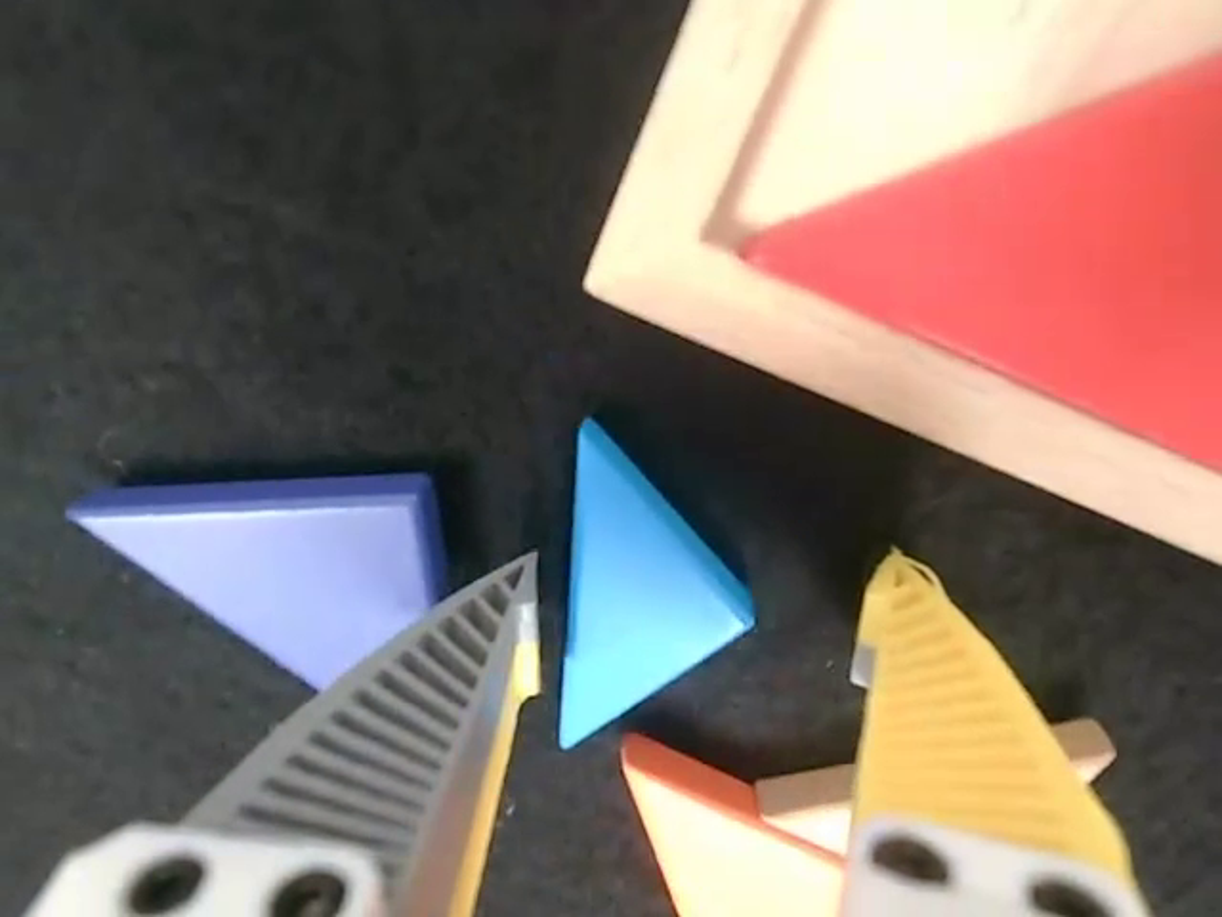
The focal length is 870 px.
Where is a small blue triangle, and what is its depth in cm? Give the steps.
Position in the image: (642, 572)
Opposite edges: (567, 583), (752, 595)
Apparent size = sqrt((752 - 567)^2 + (595 - 583)^2) = 185 px
Actual size: about 2.6 cm
Distance = focal length * actual size / apparent size = 870 * 2.6 / 185 = 12.2 cm
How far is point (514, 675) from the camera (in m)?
0.117
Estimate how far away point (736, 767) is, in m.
0.136
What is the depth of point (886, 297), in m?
0.100
